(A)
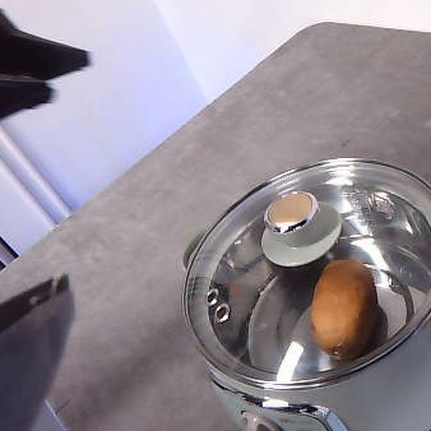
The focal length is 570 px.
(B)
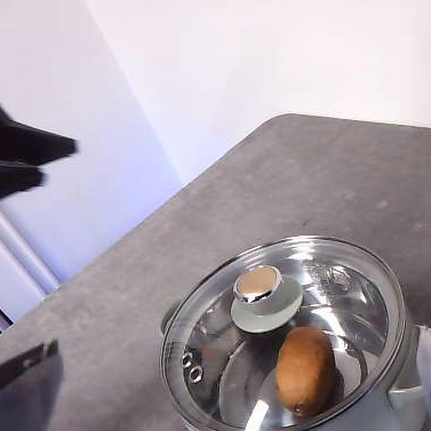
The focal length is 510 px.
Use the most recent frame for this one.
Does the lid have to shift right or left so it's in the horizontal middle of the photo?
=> left
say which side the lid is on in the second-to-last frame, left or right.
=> right
